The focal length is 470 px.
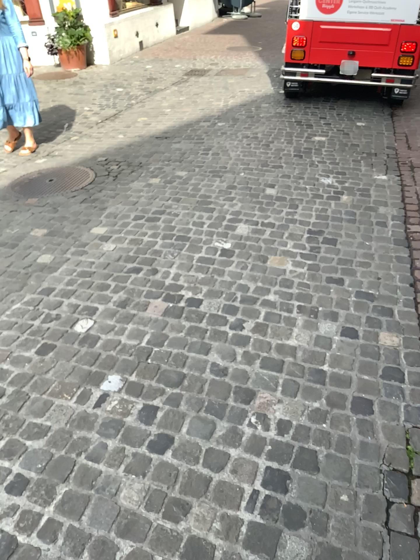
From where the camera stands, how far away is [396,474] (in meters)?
1.62

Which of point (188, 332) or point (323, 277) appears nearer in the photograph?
point (188, 332)

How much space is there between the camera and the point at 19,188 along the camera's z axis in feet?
13.0

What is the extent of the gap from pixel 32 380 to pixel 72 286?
717mm

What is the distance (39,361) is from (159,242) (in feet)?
3.79

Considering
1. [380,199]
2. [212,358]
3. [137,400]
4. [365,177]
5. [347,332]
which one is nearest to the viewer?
[137,400]

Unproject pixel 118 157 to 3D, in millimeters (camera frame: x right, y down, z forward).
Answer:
(-860, -1101, 4441)

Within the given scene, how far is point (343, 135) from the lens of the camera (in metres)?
4.82

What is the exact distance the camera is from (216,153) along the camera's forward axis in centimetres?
438

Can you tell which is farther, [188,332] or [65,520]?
[188,332]

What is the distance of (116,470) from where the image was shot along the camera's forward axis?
1636mm

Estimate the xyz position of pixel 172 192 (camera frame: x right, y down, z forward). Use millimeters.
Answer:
(-281, -632, 3645)

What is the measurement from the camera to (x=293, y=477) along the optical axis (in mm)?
1611

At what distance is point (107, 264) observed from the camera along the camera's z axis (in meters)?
2.79

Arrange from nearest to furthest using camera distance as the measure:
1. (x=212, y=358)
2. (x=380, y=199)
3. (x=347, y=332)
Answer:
(x=212, y=358) < (x=347, y=332) < (x=380, y=199)

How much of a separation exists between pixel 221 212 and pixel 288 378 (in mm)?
1625

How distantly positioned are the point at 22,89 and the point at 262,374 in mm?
3838

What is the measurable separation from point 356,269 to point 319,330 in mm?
639

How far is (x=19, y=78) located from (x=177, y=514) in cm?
429

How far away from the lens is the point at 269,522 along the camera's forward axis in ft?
4.86

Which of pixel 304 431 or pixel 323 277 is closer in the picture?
pixel 304 431

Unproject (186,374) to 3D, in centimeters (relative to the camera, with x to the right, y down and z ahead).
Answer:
(-10, 43, 203)

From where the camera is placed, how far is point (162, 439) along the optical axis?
1739mm
